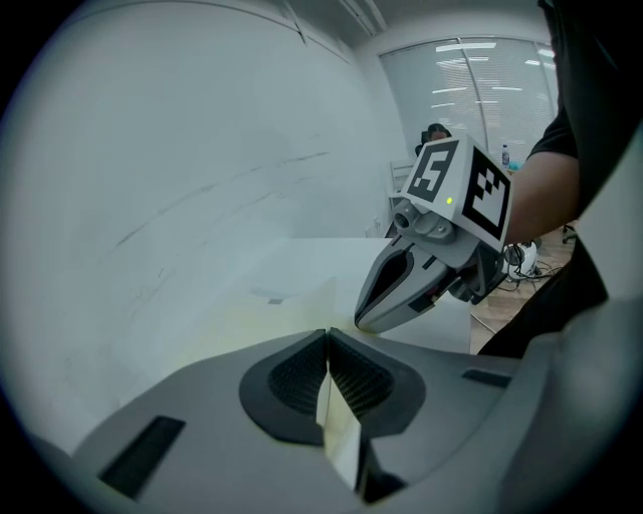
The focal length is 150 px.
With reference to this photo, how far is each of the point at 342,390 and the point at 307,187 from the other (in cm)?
78.4

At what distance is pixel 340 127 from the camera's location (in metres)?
0.915

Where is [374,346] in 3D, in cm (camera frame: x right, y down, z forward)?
(2.9, 5.2, 7.7)

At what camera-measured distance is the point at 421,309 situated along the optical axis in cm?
11.5

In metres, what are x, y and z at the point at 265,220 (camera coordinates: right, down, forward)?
(-0.226, -0.138, 0.561)

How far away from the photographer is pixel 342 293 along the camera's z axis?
0.307 metres

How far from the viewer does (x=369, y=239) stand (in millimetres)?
443

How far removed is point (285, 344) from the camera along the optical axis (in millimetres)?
84

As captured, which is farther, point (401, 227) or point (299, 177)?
point (299, 177)

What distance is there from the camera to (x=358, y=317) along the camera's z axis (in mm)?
151

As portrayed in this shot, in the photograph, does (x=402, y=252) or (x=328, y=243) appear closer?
(x=402, y=252)

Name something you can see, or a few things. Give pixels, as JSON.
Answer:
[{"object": "thin pale sheet", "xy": [336, 442]}]

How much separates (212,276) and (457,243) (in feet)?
1.844

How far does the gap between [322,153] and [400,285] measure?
914 mm

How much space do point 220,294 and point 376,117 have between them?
2484 millimetres

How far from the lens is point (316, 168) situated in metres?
0.766

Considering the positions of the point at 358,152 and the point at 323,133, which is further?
the point at 358,152

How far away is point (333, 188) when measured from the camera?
894 mm
